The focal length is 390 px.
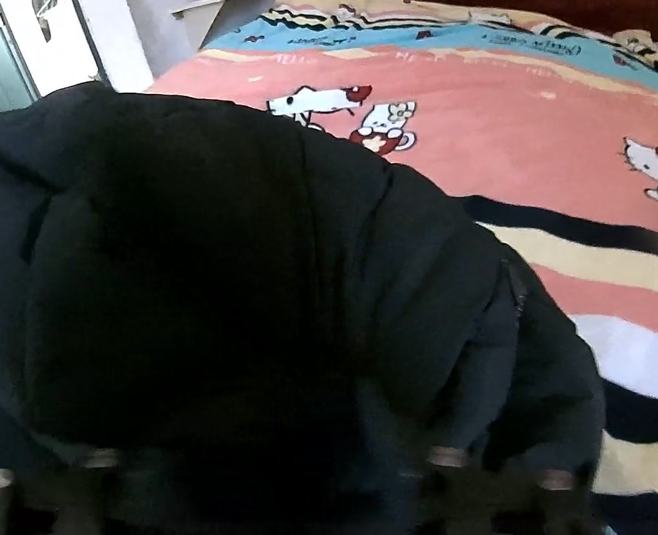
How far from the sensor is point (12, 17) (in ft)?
3.88

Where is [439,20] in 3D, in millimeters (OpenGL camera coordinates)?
(353, 727, -943)

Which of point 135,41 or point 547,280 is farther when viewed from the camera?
point 135,41

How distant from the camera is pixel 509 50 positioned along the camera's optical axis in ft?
2.31

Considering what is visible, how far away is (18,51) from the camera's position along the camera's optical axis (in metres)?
1.30

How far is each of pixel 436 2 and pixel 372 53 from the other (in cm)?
67.1

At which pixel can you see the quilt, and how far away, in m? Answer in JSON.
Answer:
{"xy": [547, 157], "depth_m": 0.397}

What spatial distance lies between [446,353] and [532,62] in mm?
815

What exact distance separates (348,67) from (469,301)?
667 millimetres

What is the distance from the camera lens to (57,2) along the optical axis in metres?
1.47

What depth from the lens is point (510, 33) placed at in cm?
81.6

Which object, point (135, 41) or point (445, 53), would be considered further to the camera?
point (135, 41)

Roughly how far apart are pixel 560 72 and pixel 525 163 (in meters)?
0.45

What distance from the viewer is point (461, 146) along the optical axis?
42.8 centimetres

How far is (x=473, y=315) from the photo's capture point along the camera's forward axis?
12.4cm

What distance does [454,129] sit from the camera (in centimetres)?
45.7

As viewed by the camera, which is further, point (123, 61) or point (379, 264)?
point (123, 61)

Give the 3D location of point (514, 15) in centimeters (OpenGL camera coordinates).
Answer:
(62.3, 79.7, -93.4)
